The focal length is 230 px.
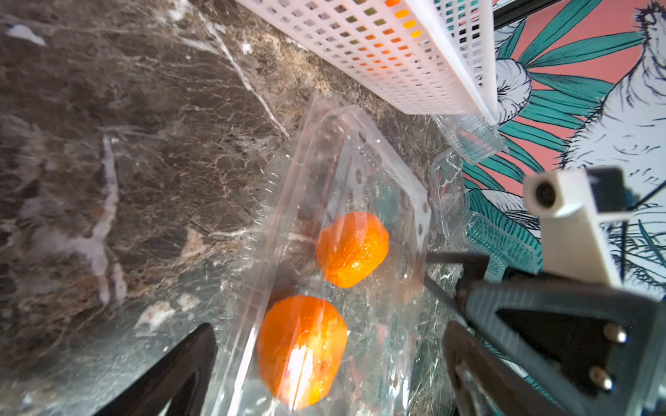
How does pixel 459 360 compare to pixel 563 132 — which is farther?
pixel 563 132

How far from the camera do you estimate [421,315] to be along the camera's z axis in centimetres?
34.6

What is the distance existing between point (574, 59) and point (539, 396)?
2.281ft

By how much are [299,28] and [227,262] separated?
6.19 inches

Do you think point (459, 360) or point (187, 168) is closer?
point (459, 360)

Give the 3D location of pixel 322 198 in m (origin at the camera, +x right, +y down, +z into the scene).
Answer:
(-0.004, -0.003, 0.207)

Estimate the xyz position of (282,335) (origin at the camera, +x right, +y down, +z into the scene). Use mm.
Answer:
(-26, 72, 134)

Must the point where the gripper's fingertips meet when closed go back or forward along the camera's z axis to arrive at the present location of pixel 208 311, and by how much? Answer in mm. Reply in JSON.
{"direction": "forward", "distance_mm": 39}

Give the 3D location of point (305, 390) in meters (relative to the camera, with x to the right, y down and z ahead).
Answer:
(-0.012, 0.100, 0.131)

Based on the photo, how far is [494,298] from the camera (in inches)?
4.93

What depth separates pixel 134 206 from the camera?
4.44 inches

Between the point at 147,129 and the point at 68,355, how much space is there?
0.318 ft

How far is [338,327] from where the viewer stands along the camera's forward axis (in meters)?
0.153

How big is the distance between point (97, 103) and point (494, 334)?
0.220m

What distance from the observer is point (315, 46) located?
186 mm

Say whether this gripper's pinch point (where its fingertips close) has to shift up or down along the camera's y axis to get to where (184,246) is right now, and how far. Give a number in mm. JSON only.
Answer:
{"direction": "up", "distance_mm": 28}

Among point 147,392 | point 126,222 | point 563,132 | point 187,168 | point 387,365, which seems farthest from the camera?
point 563,132

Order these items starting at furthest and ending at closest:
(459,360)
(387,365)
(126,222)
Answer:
(387,365) > (126,222) > (459,360)

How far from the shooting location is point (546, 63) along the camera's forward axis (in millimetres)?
505

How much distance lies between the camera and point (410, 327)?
320 millimetres

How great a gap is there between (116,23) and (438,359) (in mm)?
513

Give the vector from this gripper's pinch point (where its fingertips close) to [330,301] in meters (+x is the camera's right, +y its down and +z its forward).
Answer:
(0.002, 0.032, 0.112)

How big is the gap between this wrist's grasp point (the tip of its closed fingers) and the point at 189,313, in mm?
82

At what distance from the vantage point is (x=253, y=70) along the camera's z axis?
6.42 inches

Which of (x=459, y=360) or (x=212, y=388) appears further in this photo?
(x=212, y=388)

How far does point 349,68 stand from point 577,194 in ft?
0.638

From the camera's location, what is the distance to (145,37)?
0.391 ft
